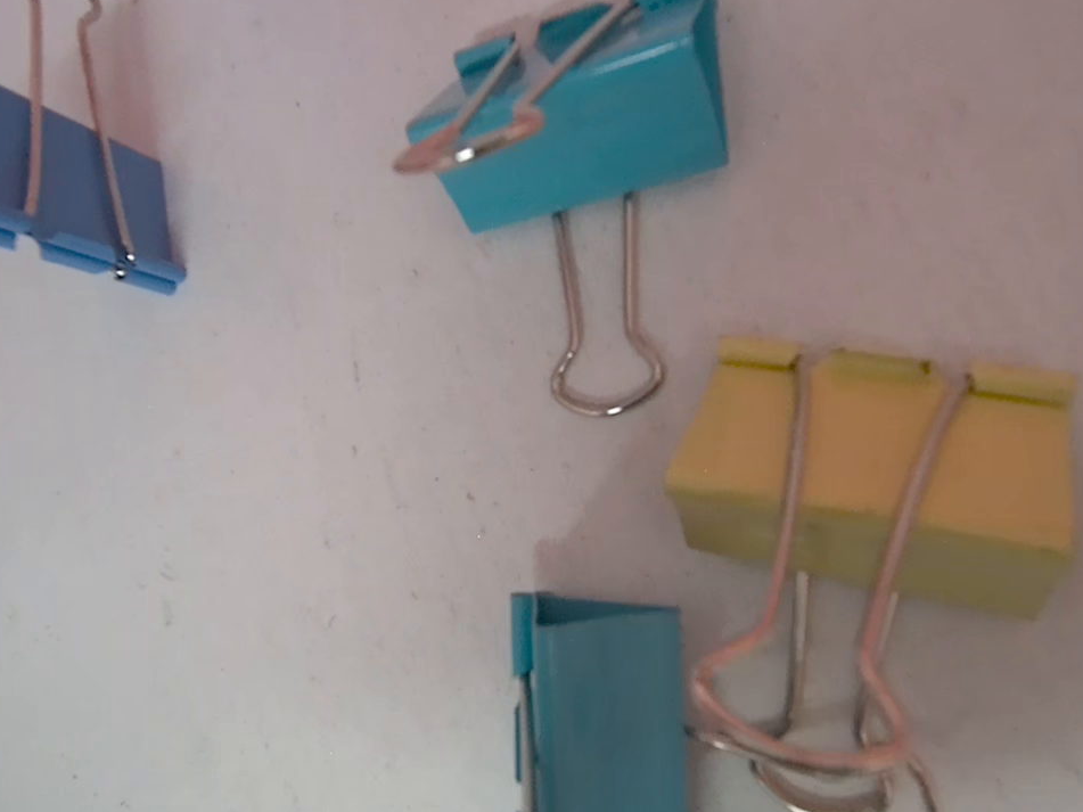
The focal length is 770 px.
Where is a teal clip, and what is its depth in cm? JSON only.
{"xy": [610, 779], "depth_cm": 11.8}
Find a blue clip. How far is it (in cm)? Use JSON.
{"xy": [35, 173], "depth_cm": 16.1}
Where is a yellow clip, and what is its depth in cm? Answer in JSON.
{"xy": [877, 483], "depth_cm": 10.6}
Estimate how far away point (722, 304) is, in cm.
13.3
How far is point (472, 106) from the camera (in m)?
0.127
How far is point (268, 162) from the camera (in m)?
0.176
